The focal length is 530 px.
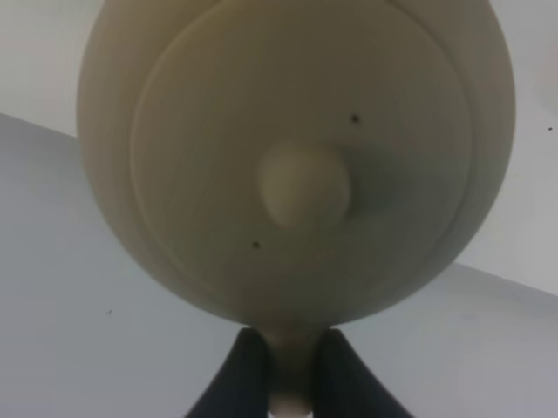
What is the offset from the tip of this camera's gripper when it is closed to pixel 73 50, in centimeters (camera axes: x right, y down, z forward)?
(-11.1, -11.3, 15.1)

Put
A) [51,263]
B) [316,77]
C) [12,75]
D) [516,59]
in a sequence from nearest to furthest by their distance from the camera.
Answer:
[316,77] → [516,59] → [12,75] → [51,263]

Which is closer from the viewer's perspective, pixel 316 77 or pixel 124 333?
pixel 316 77

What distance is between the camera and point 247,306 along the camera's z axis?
4.07 inches

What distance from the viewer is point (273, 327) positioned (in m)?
0.106

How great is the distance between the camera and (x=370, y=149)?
0.091 meters

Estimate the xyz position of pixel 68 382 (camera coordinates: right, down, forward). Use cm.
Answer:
(-16.6, 13.2, 41.3)

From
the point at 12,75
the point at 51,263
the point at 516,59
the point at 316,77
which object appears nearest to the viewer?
the point at 316,77

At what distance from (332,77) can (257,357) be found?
5.4 centimetres

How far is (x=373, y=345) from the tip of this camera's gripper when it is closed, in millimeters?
343

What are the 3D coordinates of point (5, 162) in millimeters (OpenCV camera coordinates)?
(-193, -35, 371)

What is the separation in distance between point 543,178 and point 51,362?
36.9 centimetres

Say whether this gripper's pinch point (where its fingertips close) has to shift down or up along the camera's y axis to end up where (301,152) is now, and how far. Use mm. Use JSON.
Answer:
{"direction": "up", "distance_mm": 40}

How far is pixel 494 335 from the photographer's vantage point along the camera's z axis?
47.2cm

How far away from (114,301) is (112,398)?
0.256 ft

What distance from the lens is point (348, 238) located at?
97mm

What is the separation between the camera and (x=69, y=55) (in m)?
0.280

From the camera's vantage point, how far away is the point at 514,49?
0.717 ft

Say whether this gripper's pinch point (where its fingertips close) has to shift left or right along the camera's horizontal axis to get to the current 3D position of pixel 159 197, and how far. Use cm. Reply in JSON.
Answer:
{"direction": "left", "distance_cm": 2.6}

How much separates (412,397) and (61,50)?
0.381 meters

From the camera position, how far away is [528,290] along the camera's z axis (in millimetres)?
476

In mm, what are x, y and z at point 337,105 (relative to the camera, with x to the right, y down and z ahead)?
(9, -18, 88)

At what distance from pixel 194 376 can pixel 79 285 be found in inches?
4.55

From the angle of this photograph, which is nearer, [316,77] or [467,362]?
[316,77]

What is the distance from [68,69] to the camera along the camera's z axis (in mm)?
293

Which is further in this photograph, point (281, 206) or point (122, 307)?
point (122, 307)

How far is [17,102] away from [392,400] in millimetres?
331
